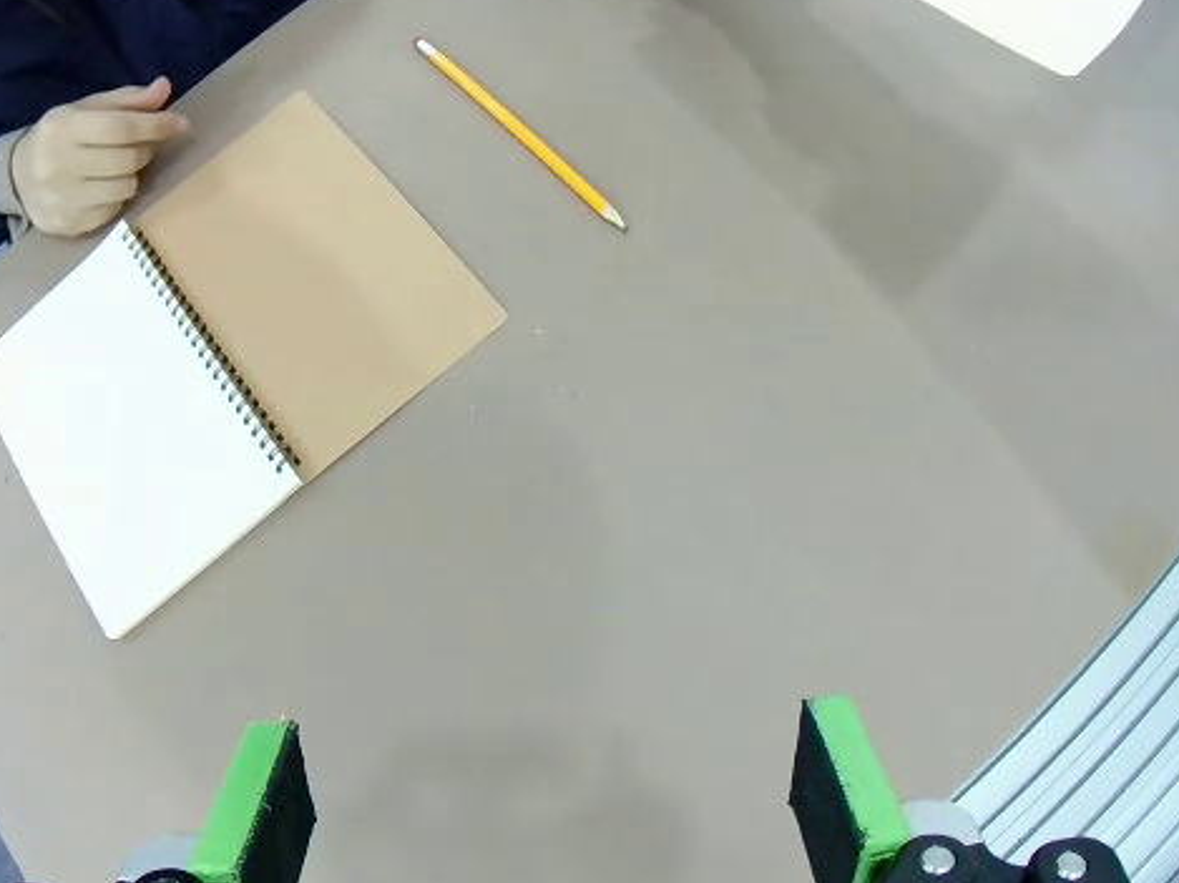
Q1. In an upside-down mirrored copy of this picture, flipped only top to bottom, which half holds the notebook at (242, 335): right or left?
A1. left

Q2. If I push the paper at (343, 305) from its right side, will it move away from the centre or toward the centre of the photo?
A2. away from the centre

